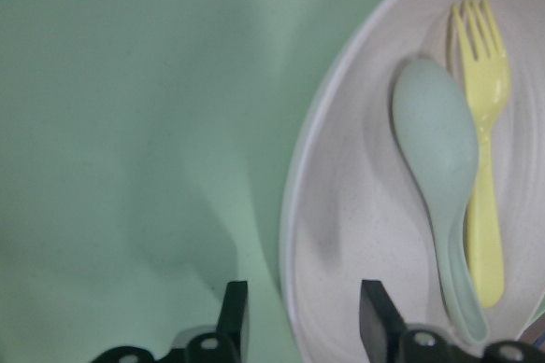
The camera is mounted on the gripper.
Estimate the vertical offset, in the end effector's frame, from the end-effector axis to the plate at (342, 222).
Up by 24 millimetres.
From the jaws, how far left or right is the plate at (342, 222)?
Right by 16 millimetres.
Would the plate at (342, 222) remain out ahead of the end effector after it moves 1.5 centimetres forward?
Yes.
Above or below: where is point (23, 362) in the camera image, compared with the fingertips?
Below.
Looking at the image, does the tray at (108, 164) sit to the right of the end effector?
No.
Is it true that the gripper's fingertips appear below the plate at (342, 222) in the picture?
Yes.
